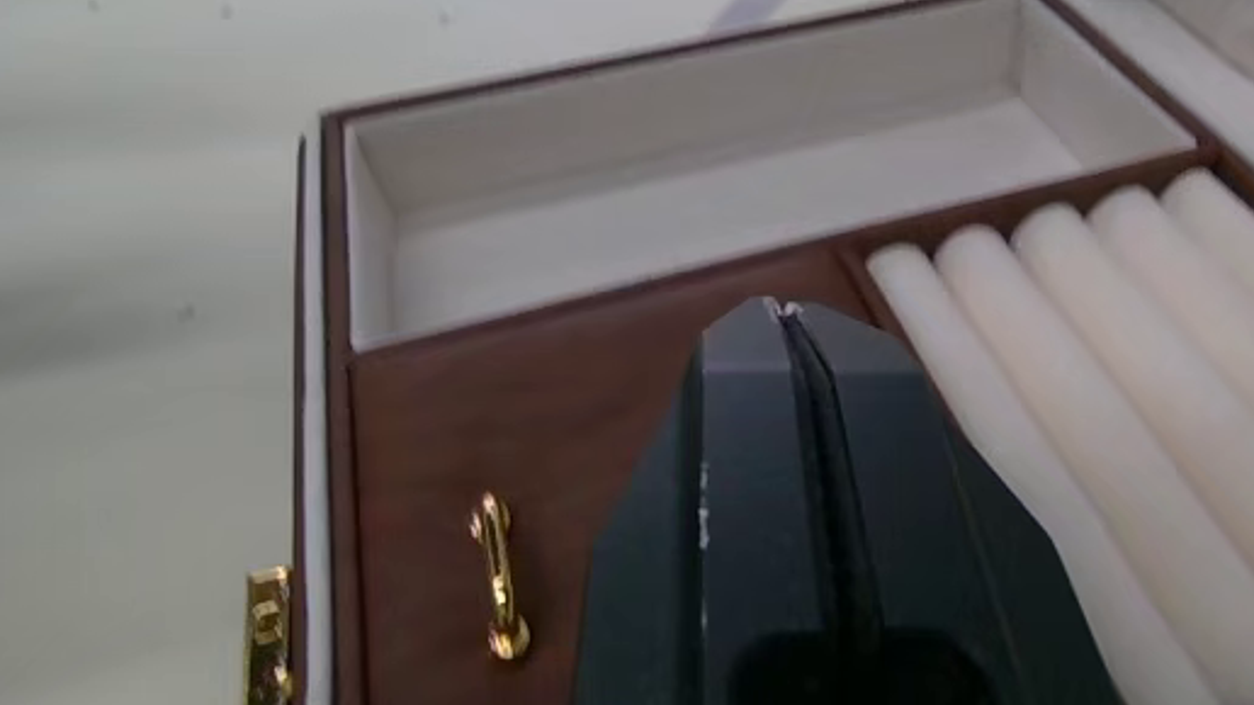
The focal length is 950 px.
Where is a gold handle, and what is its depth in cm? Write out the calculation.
Location: (492, 519)
Endpoints: (485, 494), (512, 660)
Size in pixels = sqrt((512 - 485)**2 + (660 - 494)**2) = 168 px
True size ~ 2.0 cm
Depth = focal length * true size / size in pixels = 950 * 2.0 / 168 = 11.3 cm
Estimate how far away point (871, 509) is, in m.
0.064
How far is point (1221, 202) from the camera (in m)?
0.158
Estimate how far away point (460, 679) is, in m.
0.103
